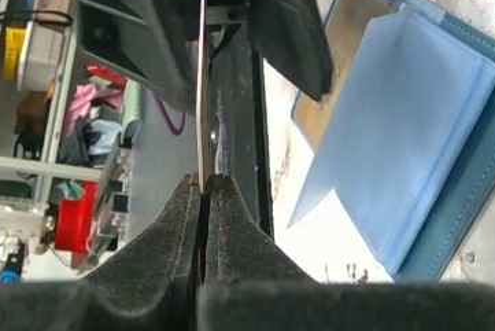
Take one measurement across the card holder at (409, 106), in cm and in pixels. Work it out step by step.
Real size ≈ 9.2 cm
Edges: (350, 215), (443, 30)
Size in pixels = √((443 - 350)² + (215 - 30)²) = 207 px
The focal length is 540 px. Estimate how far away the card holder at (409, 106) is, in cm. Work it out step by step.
Depth = focal length × real size / size in pixels = 540 × 9.2 / 207 = 24.0 cm
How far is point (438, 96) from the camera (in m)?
0.202
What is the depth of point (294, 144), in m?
0.345
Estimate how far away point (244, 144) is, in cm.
42.5
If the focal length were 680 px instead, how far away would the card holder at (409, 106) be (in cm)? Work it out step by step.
Depth = focal length × real size / size in pixels = 680 × 9.2 / 207 = 30.2 cm
